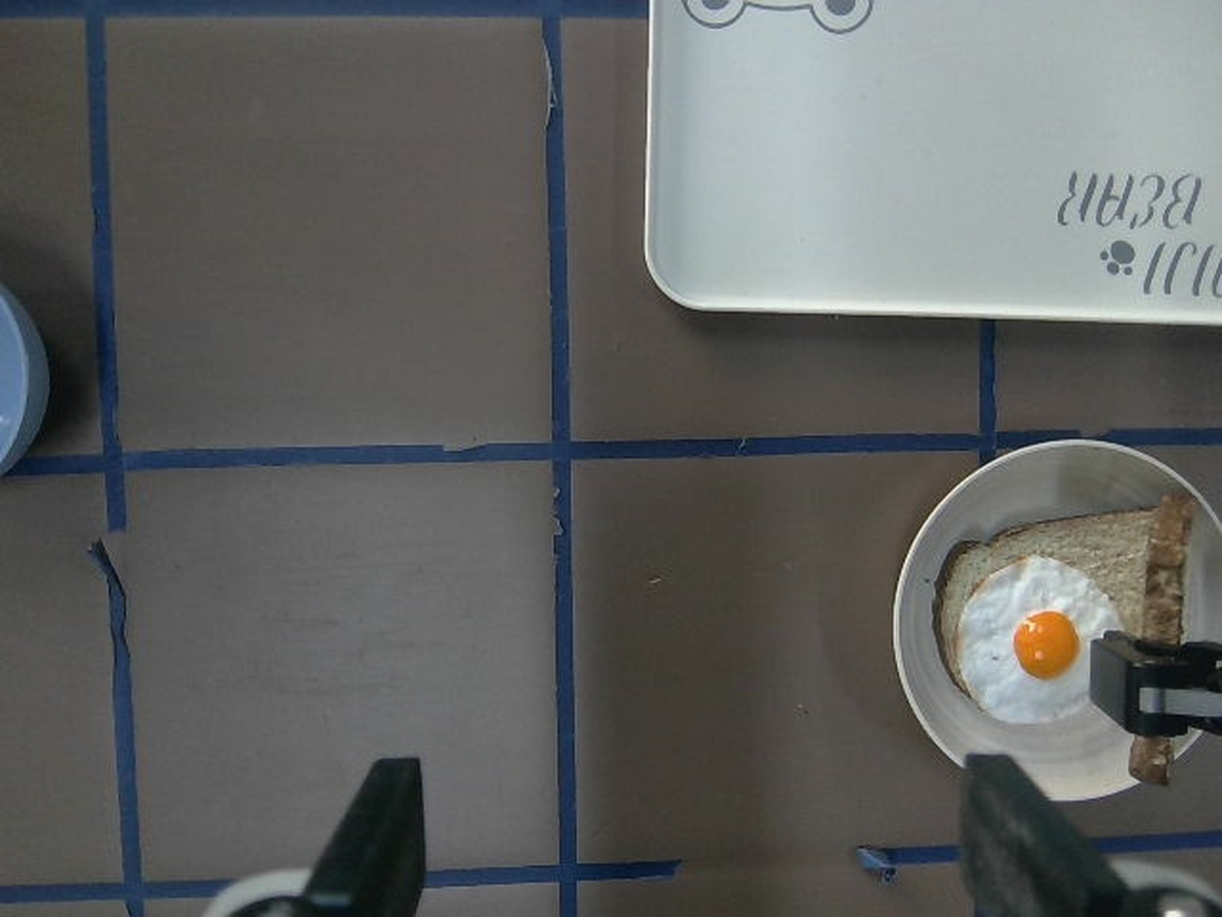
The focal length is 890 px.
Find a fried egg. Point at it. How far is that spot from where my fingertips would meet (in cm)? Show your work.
Where the fingertips would meet: at (684, 779), depth ≈ 16.0 cm
Fried egg: at (1039, 642), depth ≈ 47.1 cm
Forward = object depth − fingertip depth = 47.1 − 16.0 = 31.1 cm
Right of the fingertips ≈ 21.3 cm
Down from the fingertips ≈ 3.9 cm
Distance = √(forward² + right² + down²) = √(31.1² + 21.3² + 3.9²) = 37.9 cm
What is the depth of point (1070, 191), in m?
0.493
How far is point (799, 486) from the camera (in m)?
0.493
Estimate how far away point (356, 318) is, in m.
0.477
